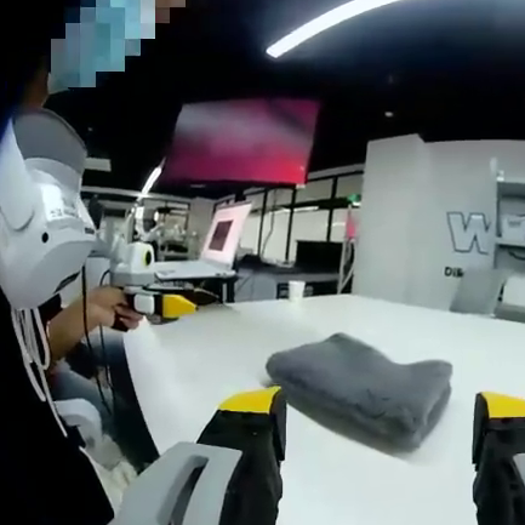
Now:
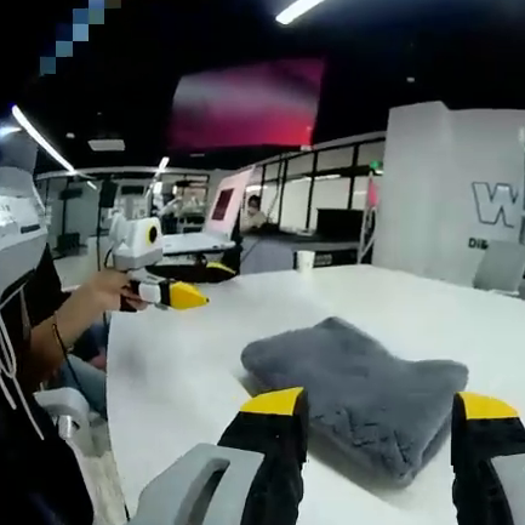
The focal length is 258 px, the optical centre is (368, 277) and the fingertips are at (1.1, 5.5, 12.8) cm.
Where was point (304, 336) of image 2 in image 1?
[319, 347]
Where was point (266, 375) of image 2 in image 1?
[292, 377]
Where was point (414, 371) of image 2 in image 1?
[410, 369]
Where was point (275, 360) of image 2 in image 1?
[300, 364]
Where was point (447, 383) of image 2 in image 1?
[438, 375]
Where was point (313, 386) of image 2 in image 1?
[332, 381]
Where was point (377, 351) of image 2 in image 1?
[379, 355]
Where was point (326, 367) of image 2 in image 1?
[341, 369]
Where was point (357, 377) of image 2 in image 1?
[367, 373]
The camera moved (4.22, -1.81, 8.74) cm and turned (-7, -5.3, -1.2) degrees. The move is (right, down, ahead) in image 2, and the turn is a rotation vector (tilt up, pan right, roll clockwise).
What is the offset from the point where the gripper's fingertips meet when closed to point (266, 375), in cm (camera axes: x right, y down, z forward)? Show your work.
In image 1: (292, 377)
Lens distortion: too large to triangulate
Estimated depth ≈ 26.4 cm
Right of the camera ≈ -11.8 cm
Down from the camera ≈ 11.2 cm
From the fingertips = (right, down, depth) − fingertips = (-11.8, 11.2, 26.4) − (1.1, 5.5, 12.8) = (-12.9, 5.7, 13.6) cm
Between the fingers? no
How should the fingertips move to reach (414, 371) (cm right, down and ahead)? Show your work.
In image 1: (410, 369)
Lens distortion: small
With the camera's turn undone = (410, 369) rotated by (7, 5.3, 1.2) degrees = (431, 337)
Parallax in y = 337 − 371 = -34 px
Pixels from centre = 337 − 277 = 60 px
Depth = (focal length × move down − pixels from centre × move ahead) ÷ parallax = (258 × (-1.81) − 60 × 8.74) ÷ (-34) = (-466.98 − 524.4) ÷ (-34) = -991.38 ÷ (-34) = 29.2 cm
Right of the camera ≈ 5.4 cm
Down from the camera ≈ 11.2 cm
From the fingertips = (right, down, depth) − fingertips = (5.4, 11.2, 29.2) − (1.1, 5.5, 12.8) = (4.3, 5.7, 16.4) cm
Between the fingers? no
